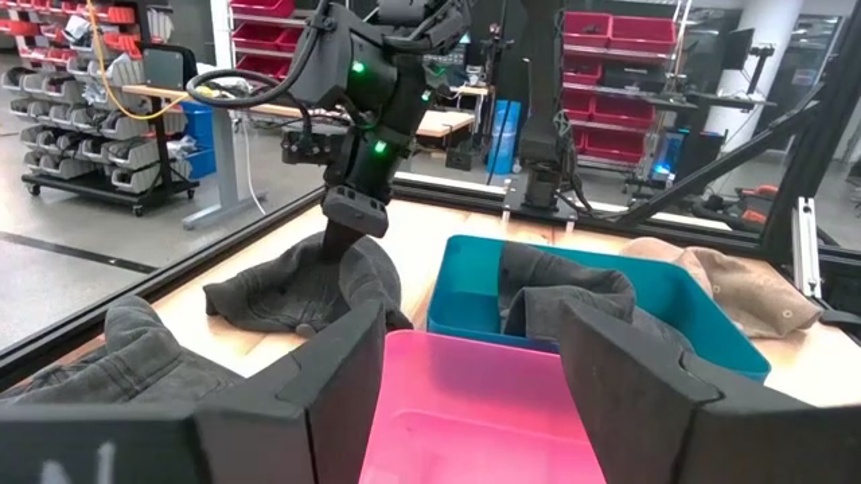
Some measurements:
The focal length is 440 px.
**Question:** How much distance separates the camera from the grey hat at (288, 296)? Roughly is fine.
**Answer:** approx. 43 centimeters

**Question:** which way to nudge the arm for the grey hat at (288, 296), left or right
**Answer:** left

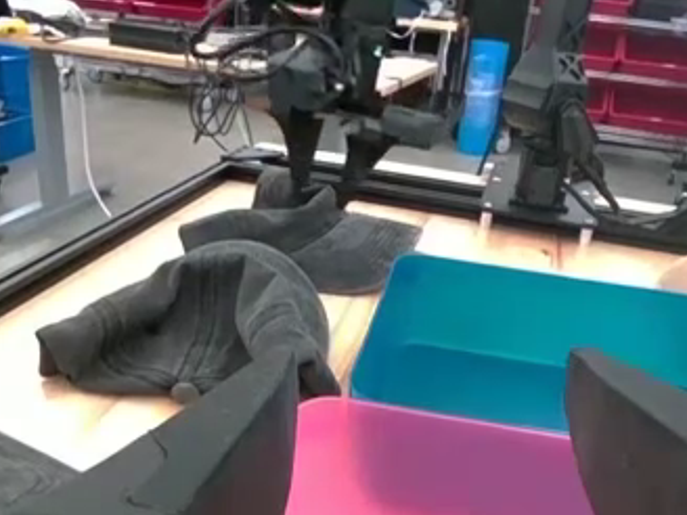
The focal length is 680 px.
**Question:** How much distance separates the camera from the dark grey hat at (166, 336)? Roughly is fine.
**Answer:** approx. 44 centimeters

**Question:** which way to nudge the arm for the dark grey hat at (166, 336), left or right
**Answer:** left

